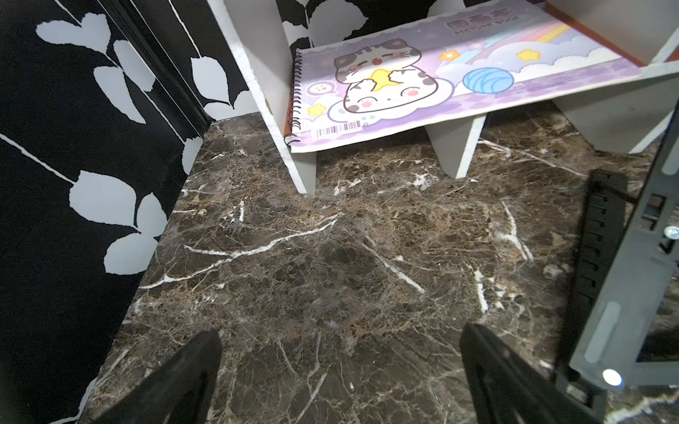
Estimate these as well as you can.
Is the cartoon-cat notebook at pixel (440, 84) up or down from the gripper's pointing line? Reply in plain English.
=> In gripper coordinates, pointing straight at the cartoon-cat notebook at pixel (440, 84) requires the gripper to move up.
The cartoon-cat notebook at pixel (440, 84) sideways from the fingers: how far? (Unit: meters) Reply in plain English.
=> The left/right displacement of the cartoon-cat notebook at pixel (440, 84) relative to the tool tip is 0.099 m right.
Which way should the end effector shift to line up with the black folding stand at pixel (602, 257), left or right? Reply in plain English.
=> To bring the tool in line with the black folding stand at pixel (602, 257), nudge it right.
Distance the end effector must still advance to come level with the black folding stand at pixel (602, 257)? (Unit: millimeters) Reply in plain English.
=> Along where the gripper points, the separation between its tips and the black folding stand at pixel (602, 257) is 115 mm.
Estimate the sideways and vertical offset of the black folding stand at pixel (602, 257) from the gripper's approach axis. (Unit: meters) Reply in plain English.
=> To center the black folding stand at pixel (602, 257) on the tool axis, the gripper moves 0.250 m right and 0.052 m down.
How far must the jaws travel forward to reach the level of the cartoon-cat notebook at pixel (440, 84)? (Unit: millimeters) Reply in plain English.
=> The forward offset of the cartoon-cat notebook at pixel (440, 84) from the gripper's fingertips along the approach axis is 182 mm.
